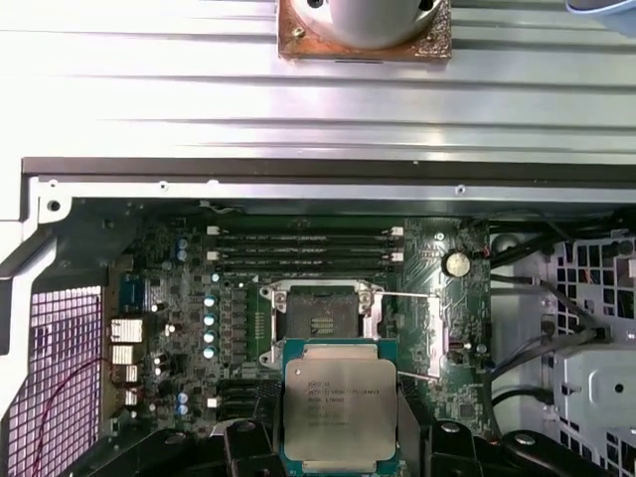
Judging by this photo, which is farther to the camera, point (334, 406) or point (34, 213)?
point (34, 213)

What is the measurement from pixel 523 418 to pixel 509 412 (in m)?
0.01

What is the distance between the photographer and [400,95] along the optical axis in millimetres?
363

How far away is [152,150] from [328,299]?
20.5cm

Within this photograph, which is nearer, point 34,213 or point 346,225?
point 34,213

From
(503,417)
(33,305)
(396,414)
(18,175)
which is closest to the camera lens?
(396,414)

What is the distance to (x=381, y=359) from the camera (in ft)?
0.52

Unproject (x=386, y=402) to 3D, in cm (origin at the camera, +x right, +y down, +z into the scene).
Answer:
(2.7, 6.1, 15.0)

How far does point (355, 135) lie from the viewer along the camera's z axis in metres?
0.36

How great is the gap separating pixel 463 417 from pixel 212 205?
0.27 meters

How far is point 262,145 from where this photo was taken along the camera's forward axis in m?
0.36

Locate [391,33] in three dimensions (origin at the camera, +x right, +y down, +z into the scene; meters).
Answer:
(0.064, -0.178, 0.333)

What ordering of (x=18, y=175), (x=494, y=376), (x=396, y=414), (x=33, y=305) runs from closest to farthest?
(x=396, y=414) → (x=18, y=175) → (x=33, y=305) → (x=494, y=376)

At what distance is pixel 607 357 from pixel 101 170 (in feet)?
1.03

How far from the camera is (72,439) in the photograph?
9.75 inches

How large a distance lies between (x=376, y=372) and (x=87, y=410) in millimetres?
223

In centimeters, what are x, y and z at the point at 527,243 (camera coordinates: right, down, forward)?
(18.6, 0.1, 34.6)

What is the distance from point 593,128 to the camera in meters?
0.37

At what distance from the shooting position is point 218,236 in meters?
0.32

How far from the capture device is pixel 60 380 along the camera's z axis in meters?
0.24

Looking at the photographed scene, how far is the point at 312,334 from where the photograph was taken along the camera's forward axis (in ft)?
1.07

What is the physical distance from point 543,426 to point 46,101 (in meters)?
0.53

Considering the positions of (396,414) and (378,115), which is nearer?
(396,414)
